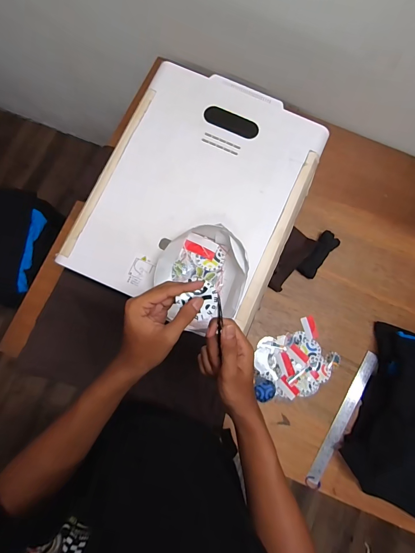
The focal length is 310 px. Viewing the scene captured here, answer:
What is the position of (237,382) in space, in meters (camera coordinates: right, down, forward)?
(0.039, 0.138, 0.401)

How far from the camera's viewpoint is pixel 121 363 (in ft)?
1.255

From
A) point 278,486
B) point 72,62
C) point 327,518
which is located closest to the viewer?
point 278,486

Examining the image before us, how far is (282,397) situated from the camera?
0.728 meters

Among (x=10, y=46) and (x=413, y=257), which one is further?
(x=10, y=46)

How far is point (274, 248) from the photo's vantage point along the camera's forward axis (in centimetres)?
62.0

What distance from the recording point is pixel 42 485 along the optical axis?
1.189 ft

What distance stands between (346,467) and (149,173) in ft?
2.585

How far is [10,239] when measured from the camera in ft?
4.805

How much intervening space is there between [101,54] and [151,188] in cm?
139.6

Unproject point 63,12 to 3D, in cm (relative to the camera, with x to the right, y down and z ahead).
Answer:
(-68.1, -124.5, 144.9)

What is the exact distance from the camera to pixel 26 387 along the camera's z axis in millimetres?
1417

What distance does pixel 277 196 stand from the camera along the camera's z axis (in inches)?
25.00

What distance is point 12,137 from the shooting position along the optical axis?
169.2 cm

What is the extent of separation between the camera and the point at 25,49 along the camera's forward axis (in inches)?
58.85

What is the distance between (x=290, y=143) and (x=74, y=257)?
0.506m

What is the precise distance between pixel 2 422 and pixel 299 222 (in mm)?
1522

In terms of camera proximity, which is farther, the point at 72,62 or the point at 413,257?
the point at 72,62

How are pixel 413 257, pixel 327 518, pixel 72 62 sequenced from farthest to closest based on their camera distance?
pixel 72 62
pixel 327 518
pixel 413 257

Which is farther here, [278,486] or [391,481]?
[391,481]

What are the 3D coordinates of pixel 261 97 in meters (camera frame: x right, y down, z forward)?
(0.120, -0.395, 0.677)

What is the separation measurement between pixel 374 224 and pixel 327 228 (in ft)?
0.417

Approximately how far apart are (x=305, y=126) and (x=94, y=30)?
142.9 cm
